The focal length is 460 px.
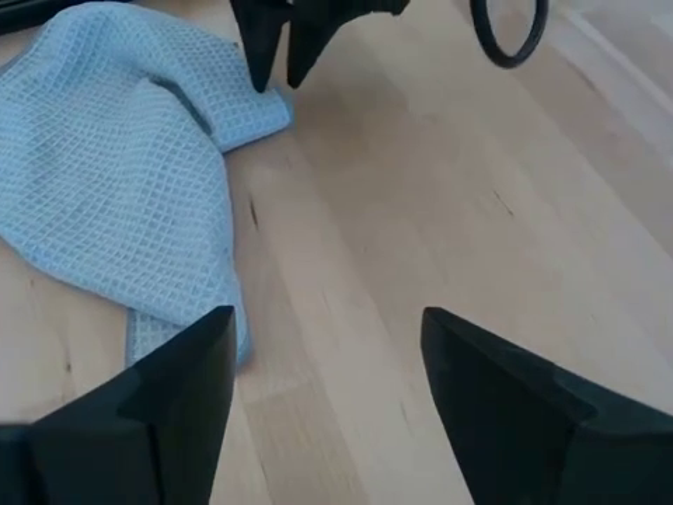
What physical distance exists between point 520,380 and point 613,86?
39.6 cm

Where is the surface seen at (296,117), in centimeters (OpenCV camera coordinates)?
(-3.3, -10.8, 36.4)

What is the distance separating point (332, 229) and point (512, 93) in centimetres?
19.3

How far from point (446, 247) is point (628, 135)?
6.85 inches

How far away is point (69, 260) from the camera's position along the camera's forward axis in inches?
11.25

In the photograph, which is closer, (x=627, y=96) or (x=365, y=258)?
(x=365, y=258)

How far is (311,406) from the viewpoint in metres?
0.26

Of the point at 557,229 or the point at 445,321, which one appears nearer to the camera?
the point at 445,321

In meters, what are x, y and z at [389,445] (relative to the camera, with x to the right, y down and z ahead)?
(0.028, 0.104, 0.248)

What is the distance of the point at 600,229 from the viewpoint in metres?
0.32

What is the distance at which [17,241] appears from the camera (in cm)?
29.0

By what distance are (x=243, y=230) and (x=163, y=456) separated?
0.26 meters

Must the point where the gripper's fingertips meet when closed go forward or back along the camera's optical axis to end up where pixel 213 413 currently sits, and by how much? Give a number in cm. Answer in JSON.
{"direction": "back", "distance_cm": 2.8}

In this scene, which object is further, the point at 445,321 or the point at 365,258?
the point at 365,258

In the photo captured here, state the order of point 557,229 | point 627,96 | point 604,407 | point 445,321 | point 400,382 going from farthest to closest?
point 627,96, point 557,229, point 400,382, point 445,321, point 604,407

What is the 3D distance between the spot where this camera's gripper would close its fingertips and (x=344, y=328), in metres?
0.17

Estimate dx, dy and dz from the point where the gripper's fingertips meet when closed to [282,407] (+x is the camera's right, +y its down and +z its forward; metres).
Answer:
(-0.031, 0.069, 0.146)

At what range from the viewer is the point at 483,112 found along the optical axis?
368 millimetres

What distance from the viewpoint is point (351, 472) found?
0.791 feet

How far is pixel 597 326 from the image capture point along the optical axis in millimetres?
284

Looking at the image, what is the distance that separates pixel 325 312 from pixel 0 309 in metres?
0.21

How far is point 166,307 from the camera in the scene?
0.26 meters

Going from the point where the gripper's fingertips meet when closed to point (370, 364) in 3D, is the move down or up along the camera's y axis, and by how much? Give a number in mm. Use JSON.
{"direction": "down", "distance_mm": 46}

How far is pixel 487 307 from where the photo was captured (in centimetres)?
28.8

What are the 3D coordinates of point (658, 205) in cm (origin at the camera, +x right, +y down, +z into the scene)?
(21.6, -3.2, 32.7)

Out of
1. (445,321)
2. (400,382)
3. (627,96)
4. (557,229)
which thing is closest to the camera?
(445,321)

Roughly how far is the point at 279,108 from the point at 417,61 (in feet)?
0.45
